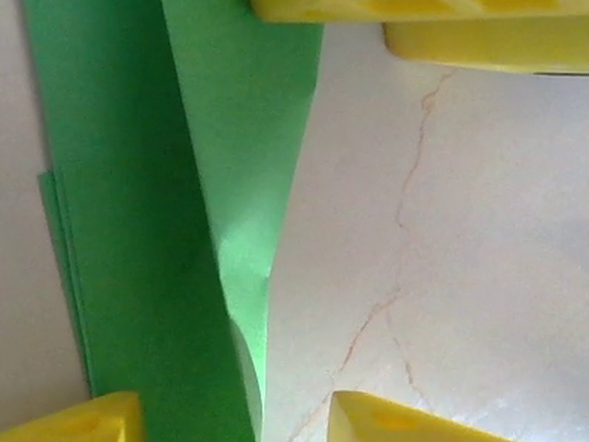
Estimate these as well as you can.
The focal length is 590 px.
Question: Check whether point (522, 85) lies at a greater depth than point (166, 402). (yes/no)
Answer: yes

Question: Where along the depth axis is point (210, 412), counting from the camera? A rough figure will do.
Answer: roughly 11 cm

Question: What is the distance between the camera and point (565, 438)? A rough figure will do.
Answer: roughly 19 cm

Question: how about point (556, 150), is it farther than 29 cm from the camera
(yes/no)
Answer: no

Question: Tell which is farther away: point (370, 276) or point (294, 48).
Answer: point (370, 276)

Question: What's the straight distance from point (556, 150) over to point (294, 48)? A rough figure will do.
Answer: roughly 10 cm

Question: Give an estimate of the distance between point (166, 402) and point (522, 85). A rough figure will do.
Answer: roughly 12 cm

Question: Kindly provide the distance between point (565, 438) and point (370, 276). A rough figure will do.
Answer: roughly 10 cm

